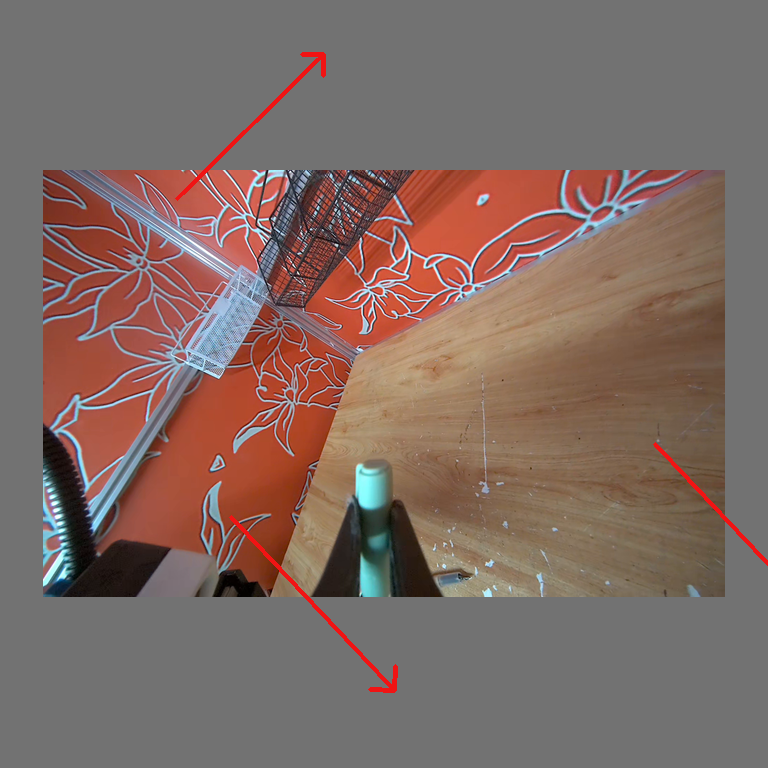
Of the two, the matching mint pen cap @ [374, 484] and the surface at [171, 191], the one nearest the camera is the matching mint pen cap @ [374, 484].
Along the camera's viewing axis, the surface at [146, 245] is 64 cm out.
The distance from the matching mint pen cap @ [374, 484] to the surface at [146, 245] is 91 cm.
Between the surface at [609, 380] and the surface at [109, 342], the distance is 95 cm.
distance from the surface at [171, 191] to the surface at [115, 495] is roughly 66 cm
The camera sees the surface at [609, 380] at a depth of 26 cm.
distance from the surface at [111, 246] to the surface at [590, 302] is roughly 102 cm
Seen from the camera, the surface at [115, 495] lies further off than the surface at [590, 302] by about 20 cm.
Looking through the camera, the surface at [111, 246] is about 60 cm away.
